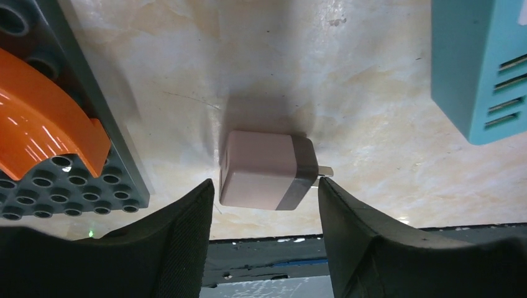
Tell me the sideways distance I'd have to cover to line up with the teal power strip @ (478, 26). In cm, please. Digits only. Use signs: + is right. 6.2
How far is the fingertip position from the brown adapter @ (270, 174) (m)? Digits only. 0.025
